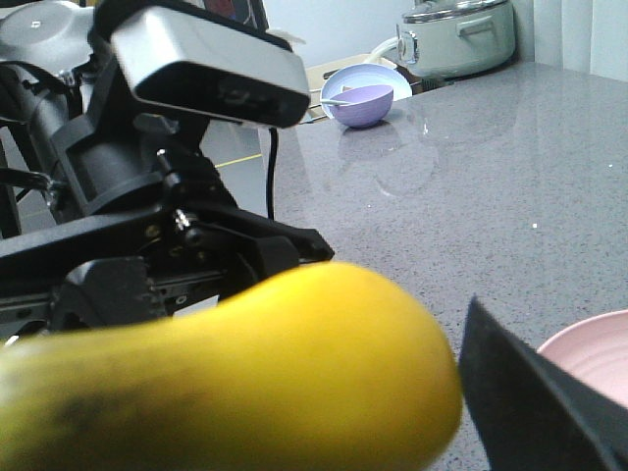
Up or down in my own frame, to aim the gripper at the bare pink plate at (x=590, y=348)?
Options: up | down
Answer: down
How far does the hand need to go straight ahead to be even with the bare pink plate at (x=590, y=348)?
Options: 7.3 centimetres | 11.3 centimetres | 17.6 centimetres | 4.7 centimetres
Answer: 17.6 centimetres
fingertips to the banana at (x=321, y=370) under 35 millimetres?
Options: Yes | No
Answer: No
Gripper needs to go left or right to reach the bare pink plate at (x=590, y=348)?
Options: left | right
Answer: right
